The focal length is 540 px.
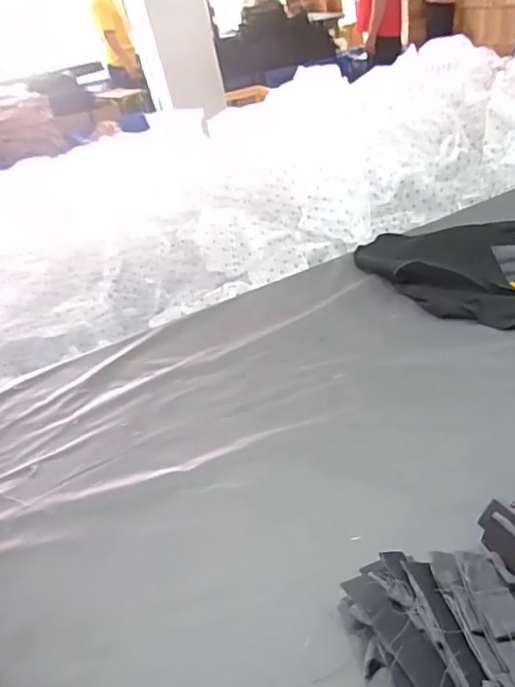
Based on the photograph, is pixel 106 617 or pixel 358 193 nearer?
pixel 106 617

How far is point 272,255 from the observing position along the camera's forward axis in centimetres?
155.4

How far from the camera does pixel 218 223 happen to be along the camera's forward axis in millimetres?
1587

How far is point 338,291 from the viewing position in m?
1.270

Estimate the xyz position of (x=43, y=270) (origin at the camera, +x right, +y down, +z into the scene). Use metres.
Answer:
(-0.688, -0.220, 2.033)

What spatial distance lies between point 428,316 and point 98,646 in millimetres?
803

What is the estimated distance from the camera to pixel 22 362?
181.2 cm

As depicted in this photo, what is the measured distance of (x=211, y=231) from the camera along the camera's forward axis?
161.7 centimetres

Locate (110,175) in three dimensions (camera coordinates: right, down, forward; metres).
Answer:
(-0.464, -0.538, 2.064)

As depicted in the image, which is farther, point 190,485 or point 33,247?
point 33,247

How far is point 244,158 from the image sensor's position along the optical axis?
1.962 metres

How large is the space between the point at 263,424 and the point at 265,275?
2.317 ft

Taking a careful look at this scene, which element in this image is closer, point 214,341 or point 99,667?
point 99,667

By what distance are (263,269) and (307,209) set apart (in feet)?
0.652

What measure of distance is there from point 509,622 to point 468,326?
0.648 meters

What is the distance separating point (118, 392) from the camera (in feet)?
3.369

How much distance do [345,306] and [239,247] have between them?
1.606 ft

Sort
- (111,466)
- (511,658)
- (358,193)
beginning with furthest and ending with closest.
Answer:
(358,193) → (111,466) → (511,658)

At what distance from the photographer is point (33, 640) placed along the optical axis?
0.628m

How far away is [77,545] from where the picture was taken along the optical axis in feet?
2.409

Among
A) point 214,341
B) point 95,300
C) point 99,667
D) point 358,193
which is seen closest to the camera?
point 99,667

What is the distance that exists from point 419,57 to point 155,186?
133.0 centimetres

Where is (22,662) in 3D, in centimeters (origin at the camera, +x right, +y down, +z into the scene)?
(-26.0, 35.9, 60.6)
